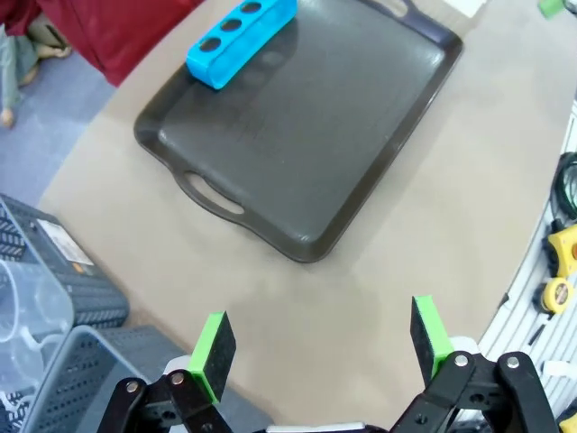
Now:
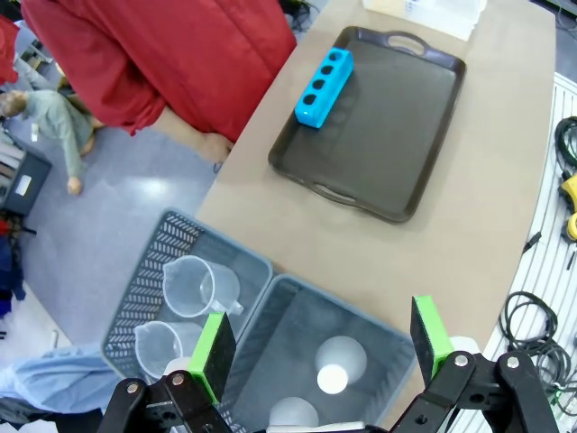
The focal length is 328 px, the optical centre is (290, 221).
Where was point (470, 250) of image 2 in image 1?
[407, 321]
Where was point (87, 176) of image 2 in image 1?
[20, 110]
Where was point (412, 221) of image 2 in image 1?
[326, 261]
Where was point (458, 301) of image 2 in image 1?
[371, 391]
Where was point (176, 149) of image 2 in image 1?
[110, 92]
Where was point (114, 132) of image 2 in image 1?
[56, 65]
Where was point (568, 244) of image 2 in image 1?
[537, 314]
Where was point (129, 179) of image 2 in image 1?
[57, 118]
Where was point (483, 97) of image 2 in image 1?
[478, 96]
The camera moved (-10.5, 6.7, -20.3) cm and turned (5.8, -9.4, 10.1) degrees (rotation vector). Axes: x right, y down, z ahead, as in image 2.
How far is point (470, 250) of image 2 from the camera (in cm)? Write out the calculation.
In image 1: (407, 321)
Lens distortion: too large to triangulate
Estimated depth ≈ 50.8 cm
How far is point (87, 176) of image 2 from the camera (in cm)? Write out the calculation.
In image 1: (20, 110)
Lens distortion: too large to triangulate
Estimated depth ≈ 205.1 cm
